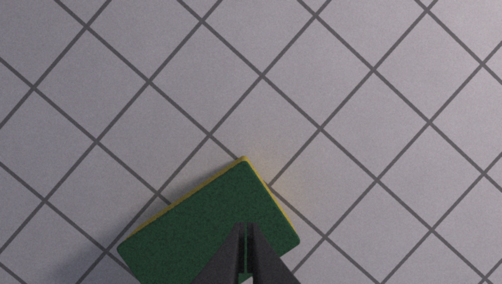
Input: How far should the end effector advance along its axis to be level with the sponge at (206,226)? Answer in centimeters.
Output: 5.1 centimeters.
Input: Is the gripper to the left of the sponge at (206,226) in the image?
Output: No.
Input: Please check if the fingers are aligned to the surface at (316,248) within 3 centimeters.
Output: No.
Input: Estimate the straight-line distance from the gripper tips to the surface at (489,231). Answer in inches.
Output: 8.5 inches.
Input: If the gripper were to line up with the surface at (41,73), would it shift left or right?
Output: Left.
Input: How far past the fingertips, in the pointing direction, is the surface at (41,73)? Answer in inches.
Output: 3.5 inches.
